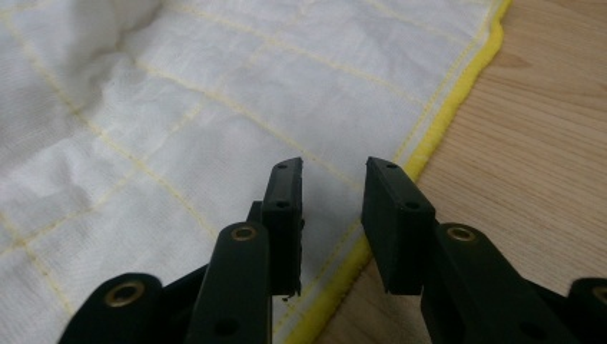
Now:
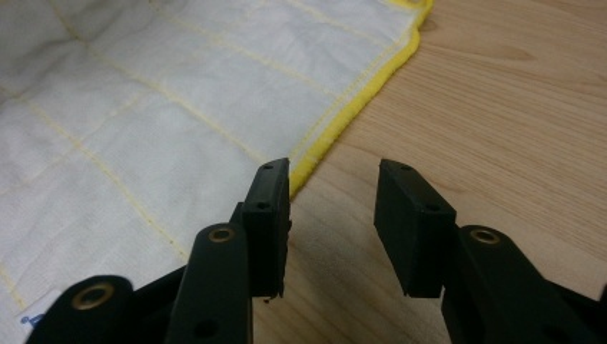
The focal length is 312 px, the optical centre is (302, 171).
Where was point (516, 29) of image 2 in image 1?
[508, 29]
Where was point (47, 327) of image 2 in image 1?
on the gripper
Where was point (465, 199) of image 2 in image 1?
hidden
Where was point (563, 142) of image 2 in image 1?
[556, 165]
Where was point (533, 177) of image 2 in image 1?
[519, 208]
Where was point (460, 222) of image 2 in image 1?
hidden
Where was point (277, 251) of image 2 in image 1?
on the gripper
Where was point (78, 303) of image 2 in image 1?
on the gripper
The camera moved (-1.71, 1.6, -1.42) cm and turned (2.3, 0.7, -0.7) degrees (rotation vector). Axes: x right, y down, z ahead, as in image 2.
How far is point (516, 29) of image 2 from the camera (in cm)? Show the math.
Same point in image 1: (508, 29)
Lens distortion: small
With the camera's turn undone = (508, 29) rotated by (-2.3, -0.7, 0.7) degrees = (501, 47)
Shift in y = 47 - 29 = 18 px
Pixels from centre = 47 - 171 = -124 px
Depth = (focal length × move down - pixels from centre × move ahead) / shift = (312 × 1.6 - (-124) × (-1.42)) / 18 = (499.2 - 176.08) / 18 = 323.12 / 18 = 18.0 cm
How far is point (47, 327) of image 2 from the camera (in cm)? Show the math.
Same point in image 1: it moves with the camera, so can't triangulate
Estimated depth ≈ 4.8 cm
